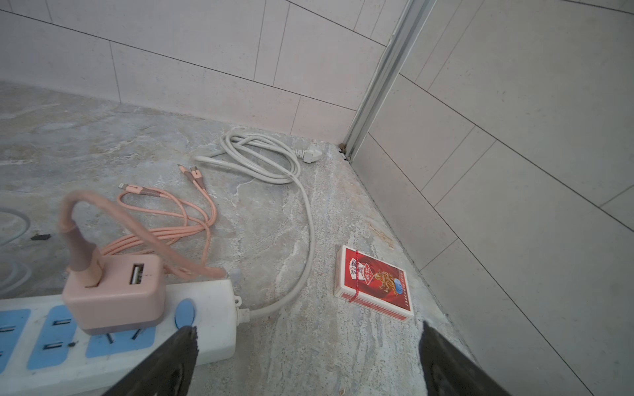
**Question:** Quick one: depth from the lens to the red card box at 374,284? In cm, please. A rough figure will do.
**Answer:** 25 cm.

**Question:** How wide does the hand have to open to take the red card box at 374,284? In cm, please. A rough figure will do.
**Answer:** 6 cm.

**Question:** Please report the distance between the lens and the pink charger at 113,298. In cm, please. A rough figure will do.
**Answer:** 12 cm.

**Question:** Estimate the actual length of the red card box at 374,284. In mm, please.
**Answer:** 92 mm.

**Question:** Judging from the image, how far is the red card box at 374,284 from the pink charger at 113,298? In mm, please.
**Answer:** 228 mm.

